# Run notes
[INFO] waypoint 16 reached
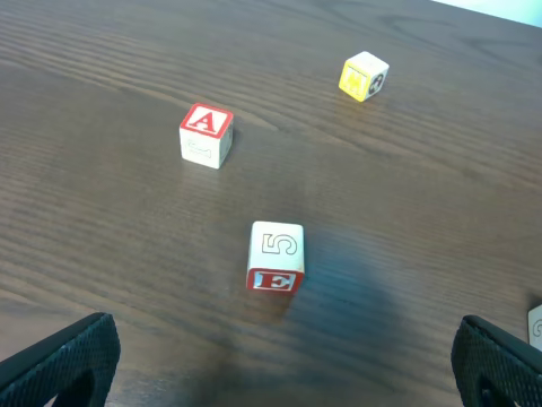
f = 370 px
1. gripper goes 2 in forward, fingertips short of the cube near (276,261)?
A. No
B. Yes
B.
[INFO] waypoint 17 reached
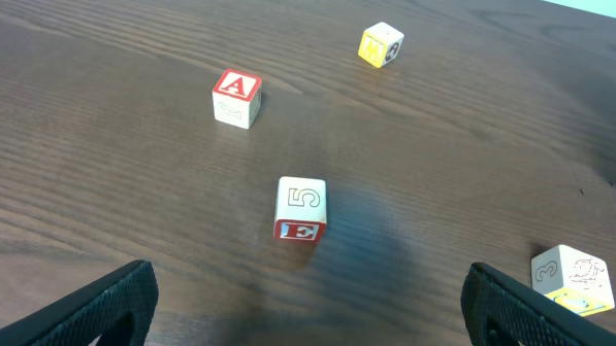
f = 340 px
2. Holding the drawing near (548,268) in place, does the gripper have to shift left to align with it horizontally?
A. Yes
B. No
B.
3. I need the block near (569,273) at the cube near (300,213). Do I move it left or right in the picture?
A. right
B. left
B.
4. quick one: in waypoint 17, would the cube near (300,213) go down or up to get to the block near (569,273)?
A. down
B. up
A.
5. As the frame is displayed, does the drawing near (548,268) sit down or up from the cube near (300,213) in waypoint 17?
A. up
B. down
B.
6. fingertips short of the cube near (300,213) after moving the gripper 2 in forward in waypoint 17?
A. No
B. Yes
B.
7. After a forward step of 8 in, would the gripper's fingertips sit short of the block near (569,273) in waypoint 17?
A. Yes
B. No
B.
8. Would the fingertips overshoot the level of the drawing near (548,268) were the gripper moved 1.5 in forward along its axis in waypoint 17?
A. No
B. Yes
A.
